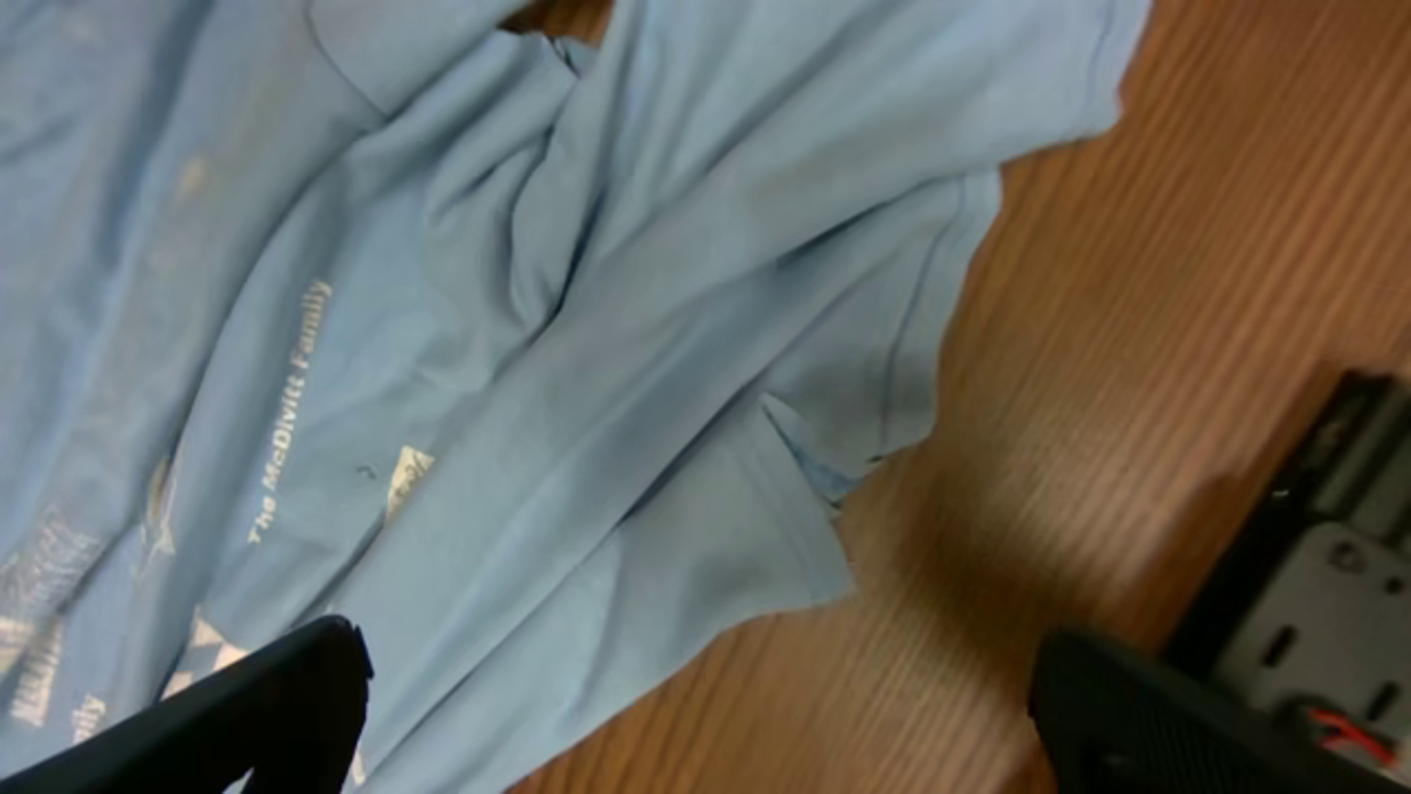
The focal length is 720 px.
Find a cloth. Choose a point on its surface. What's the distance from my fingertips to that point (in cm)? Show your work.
Where the fingertips would meet: pixel (697, 656), depth ≈ 9.5 cm
Cloth: pixel (477, 301), depth ≈ 24.9 cm
Forward = object depth - fingertip depth = 24.9 - 9.5 = 15.4 cm
Right of the fingertips ≈ -7.7 cm
Down from the fingertips ≈ -6.7 cm
Distance = √(forward² + right² + down²) = √(15.4² + (-7.7)² + (-6.7)²) = 18.5 cm
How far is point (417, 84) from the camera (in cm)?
22.1
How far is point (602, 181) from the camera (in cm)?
24.3
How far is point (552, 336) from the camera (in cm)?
25.1
